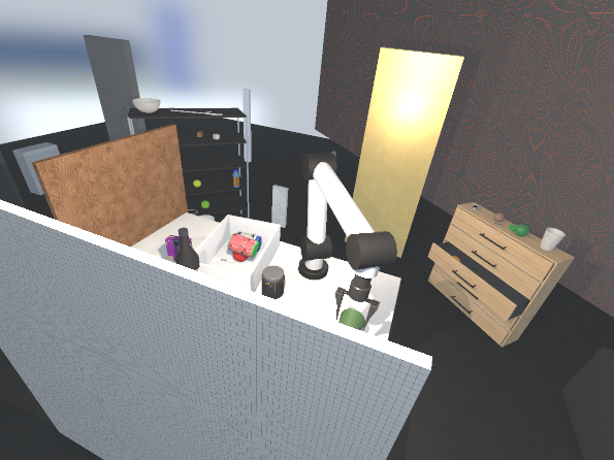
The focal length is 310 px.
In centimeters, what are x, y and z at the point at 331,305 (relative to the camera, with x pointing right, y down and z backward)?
(9.5, 29.3, -119.9)

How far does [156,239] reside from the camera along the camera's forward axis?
145.9 cm

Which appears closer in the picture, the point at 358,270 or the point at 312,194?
the point at 358,270

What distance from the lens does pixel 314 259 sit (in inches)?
50.53

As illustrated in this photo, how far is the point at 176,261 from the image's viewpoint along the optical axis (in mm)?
1050

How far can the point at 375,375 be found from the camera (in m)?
0.40

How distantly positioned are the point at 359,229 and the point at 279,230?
617 millimetres

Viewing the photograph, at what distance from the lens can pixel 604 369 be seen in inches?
56.99

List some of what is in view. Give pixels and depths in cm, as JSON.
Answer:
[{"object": "jar", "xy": [272, 282], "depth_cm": 115.0}, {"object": "can", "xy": [243, 245], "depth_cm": 126.1}]

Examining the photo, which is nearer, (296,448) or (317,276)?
(296,448)

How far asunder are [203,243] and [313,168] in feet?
1.77

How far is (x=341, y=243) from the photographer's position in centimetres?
273.4

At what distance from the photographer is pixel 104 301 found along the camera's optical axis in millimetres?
586

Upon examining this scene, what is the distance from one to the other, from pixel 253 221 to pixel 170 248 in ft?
1.30

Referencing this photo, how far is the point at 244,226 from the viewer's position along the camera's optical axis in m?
1.48

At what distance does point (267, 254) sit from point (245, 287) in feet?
0.66

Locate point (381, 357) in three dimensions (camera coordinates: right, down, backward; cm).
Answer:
(9.1, 15.7, -38.0)

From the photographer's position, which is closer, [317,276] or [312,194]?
[312,194]
